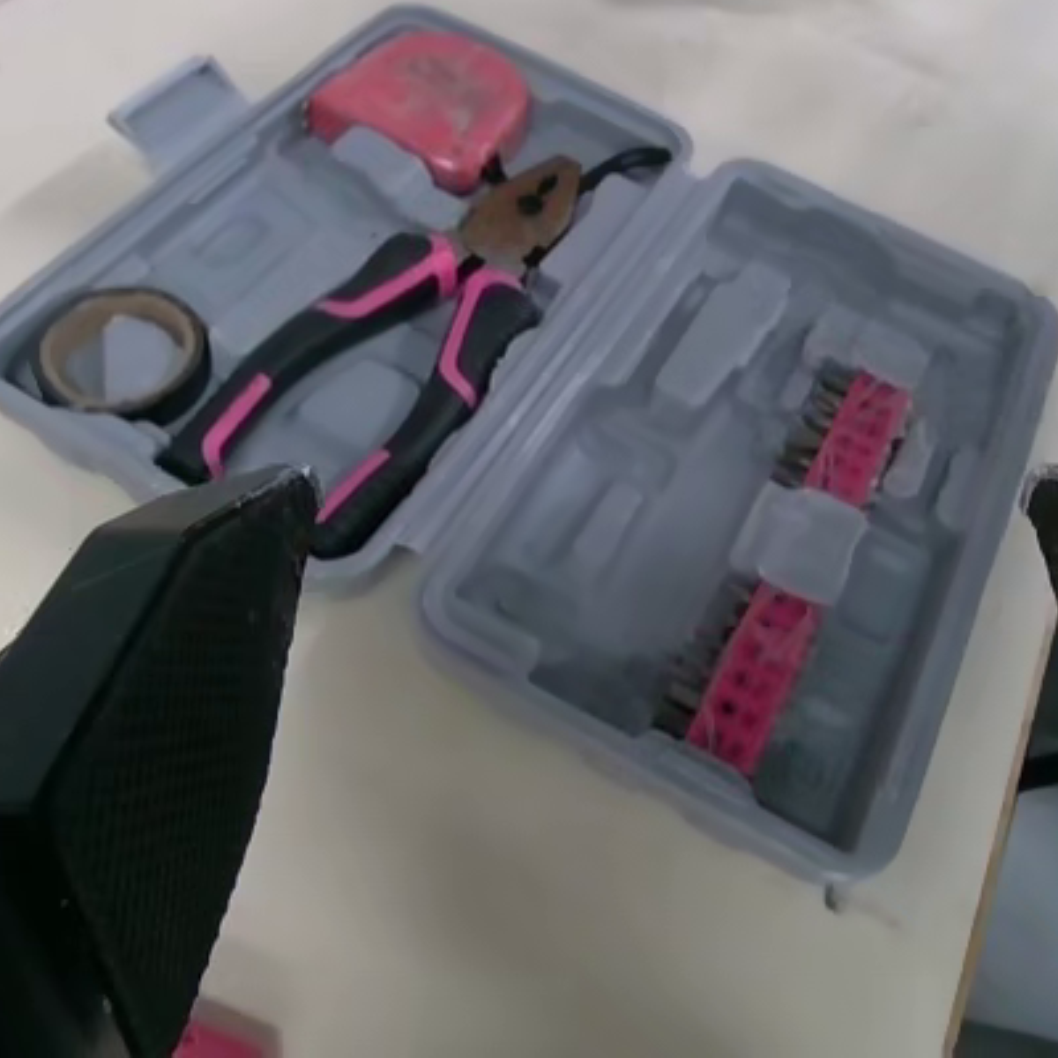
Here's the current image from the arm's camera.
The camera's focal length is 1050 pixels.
(1) Tell me the width of the dark tape roll in the real world.
[a] 1.7cm
[b] 2.7cm
[c] 4.4cm
Solution: [c]
(2) how far away is the dark tape roll from the camera in this shot
[a] 72.6cm
[b] 27.3cm
[c] 44.5cm
Solution: [b]
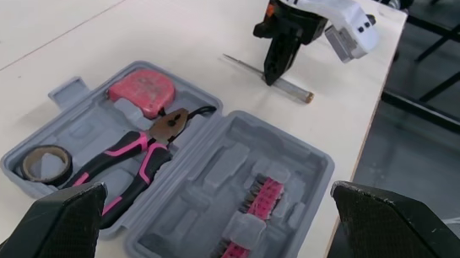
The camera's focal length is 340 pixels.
(3) how far away is the dark tape roll from the camera in this shot
[a] 29.5cm
[b] 61.6cm
Solution: [a]
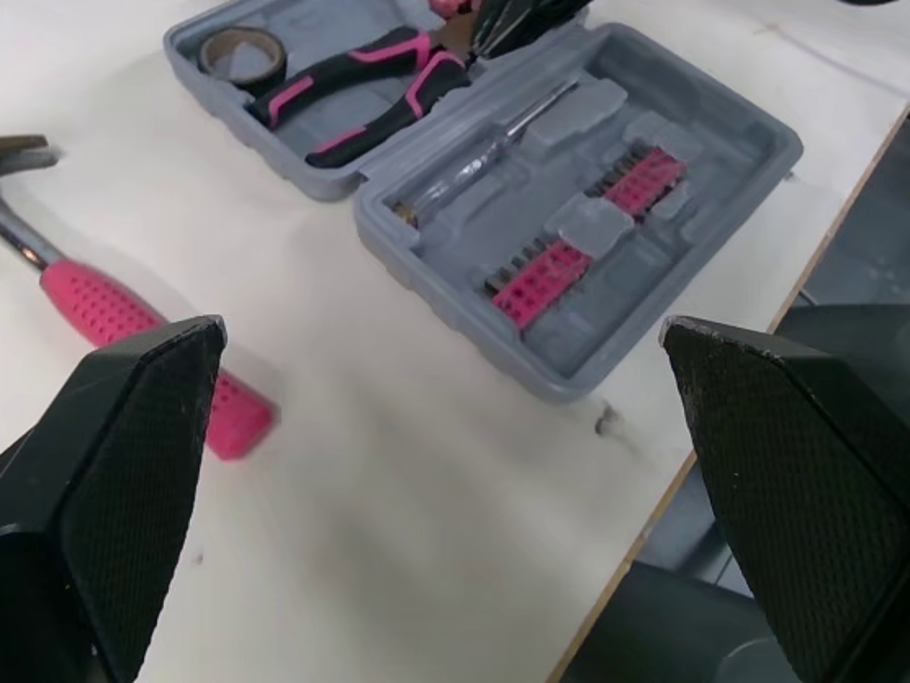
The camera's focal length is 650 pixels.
(4) how far away is the tool case from the camera in this shot
[a] 15.1cm
[b] 32.5cm
Solution: [b]
